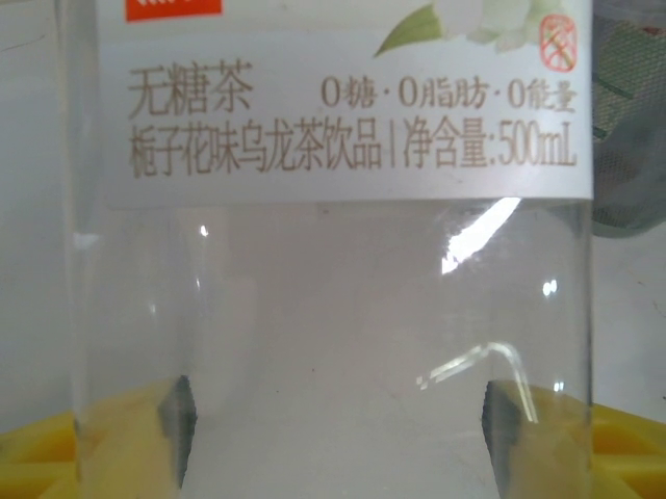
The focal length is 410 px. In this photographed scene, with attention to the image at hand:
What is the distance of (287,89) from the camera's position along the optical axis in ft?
0.20

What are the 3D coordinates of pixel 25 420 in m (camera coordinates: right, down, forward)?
(-0.168, 0.094, 0.221)

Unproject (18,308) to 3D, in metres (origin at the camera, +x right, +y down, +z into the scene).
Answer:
(-0.196, 0.037, 0.251)

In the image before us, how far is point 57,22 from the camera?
0.39m

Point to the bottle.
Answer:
(333,312)

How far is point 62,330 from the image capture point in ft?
0.82

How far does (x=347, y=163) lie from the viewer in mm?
63

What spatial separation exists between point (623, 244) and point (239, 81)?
44.4cm

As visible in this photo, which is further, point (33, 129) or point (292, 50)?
point (33, 129)

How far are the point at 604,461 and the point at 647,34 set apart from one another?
13.51 inches

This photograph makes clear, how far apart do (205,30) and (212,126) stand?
14 millimetres

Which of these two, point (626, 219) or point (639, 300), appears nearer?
point (639, 300)

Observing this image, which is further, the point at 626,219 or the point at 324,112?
the point at 626,219

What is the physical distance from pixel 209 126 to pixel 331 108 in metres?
0.02

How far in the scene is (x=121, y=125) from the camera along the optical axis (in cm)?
6.2

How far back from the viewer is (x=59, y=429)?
0.226ft

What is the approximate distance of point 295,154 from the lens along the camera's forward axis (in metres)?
0.06

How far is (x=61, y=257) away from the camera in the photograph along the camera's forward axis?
0.27 meters
